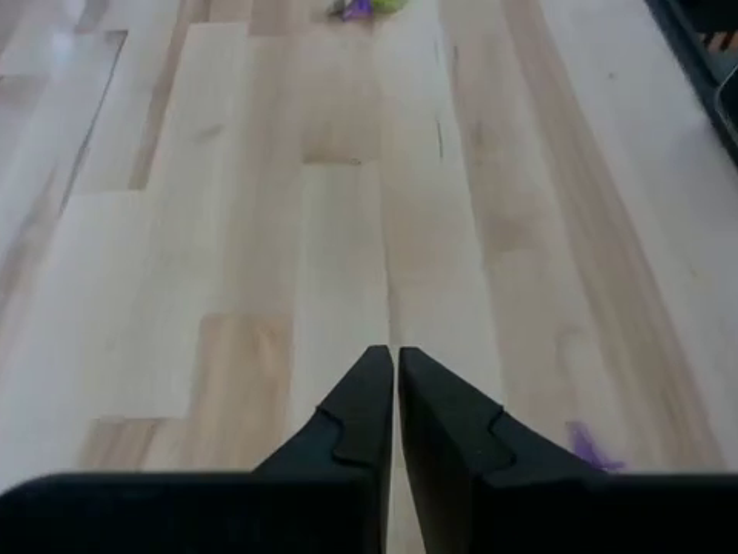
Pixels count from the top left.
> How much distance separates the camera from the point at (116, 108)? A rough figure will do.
Around 31 centimeters
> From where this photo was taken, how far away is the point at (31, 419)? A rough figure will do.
Around 21 centimeters
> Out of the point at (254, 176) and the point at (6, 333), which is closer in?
The point at (6, 333)
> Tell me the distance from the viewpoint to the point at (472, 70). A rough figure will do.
Around 31 centimeters
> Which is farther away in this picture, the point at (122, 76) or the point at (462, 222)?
The point at (122, 76)
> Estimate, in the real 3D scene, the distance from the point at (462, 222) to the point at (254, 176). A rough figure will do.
Around 12 centimeters
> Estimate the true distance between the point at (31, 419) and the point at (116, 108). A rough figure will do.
Around 20 centimeters
